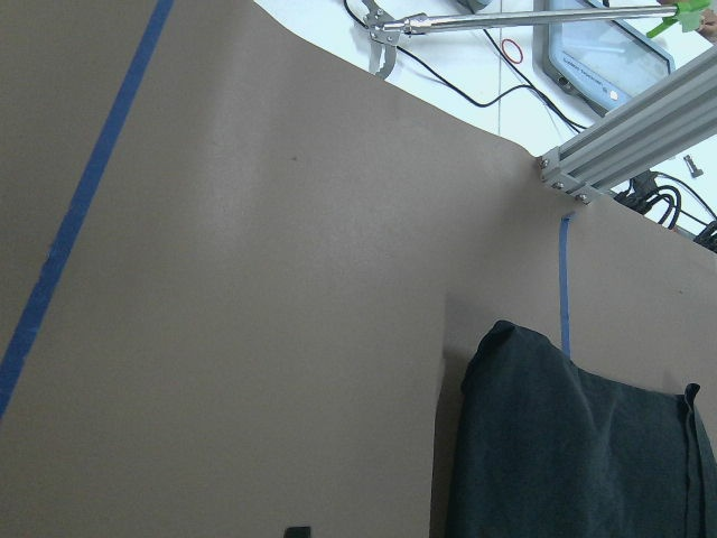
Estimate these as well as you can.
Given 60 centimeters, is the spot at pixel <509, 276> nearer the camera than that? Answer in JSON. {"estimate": true}
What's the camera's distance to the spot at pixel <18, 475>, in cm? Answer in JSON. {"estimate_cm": 25.5}
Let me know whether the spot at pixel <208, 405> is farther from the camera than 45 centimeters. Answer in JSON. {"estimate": false}
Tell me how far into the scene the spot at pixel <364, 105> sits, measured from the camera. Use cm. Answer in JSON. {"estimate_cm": 44.4}
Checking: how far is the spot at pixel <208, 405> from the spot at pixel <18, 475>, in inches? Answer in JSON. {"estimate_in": 3.8}
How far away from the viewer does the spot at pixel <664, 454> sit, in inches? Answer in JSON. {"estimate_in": 18.9}
